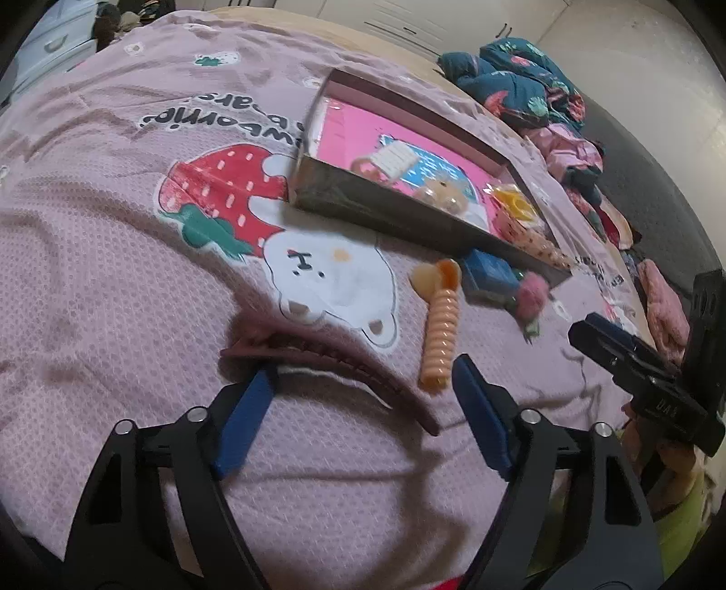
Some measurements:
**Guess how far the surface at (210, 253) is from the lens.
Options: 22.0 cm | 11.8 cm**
11.8 cm

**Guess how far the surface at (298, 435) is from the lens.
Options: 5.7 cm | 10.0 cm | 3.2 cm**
10.0 cm

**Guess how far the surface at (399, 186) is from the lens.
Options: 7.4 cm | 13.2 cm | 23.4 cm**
23.4 cm

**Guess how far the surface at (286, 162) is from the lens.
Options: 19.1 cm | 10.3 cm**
19.1 cm

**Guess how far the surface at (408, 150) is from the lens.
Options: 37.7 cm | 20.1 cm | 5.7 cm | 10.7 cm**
20.1 cm

